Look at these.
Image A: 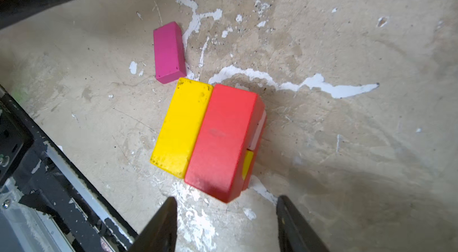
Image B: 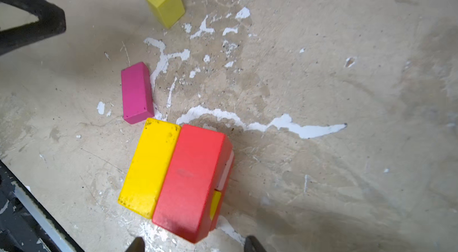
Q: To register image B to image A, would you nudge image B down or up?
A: up
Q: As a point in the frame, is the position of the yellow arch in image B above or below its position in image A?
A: below
